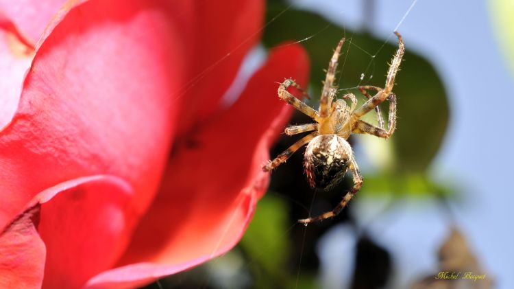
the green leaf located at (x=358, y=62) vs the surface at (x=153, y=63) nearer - the surface at (x=153, y=63)
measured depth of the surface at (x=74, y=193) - 13.1 centimetres
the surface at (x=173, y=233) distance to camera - 14.7 centimetres
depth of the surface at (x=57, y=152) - 13.1 centimetres
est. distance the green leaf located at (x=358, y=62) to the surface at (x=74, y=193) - 7.1 centimetres
